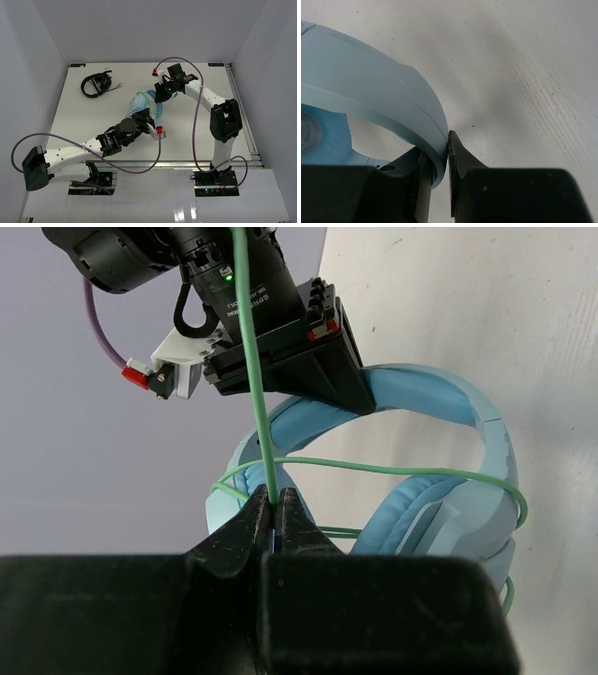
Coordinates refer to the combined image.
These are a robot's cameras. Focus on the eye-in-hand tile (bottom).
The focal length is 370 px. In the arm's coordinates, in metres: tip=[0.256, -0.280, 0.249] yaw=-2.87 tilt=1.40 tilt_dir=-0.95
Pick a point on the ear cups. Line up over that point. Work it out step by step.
Ear cups: at (420, 507)
Spot straight below the gripper: (397, 507)
Offset right in the picture ≈ 0.010 m
Offset up in the picture ≈ -0.001 m
Picture right, in the arm's axes = (cos(yaw), sin(yaw)) = (cos(-2.87), sin(-2.87)) = (-0.963, -0.268)
Picture up, in the arm's axes = (-sin(yaw), cos(yaw)) = (0.268, -0.963)
Move = offset right × picture right + offset up × picture up = 0.010 × (-0.963, -0.268) + (-0.001) × (0.268, -0.963) = (-0.010, -0.002) m
New position = tip + move = (0.256, -0.280) + (-0.010, -0.002) = (0.246, -0.282) m
Distance to move = √((-0.010)² + (-0.002)²) = 0.010 m
Lined up before the move (within 0.02 m)? 0.010 < 0.02, so yes
